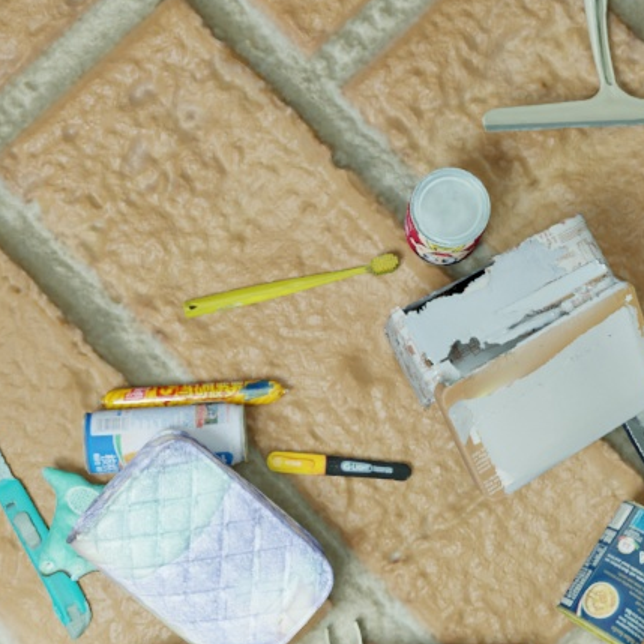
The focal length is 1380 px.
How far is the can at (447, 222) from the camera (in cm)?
114.9
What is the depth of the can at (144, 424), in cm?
115.8
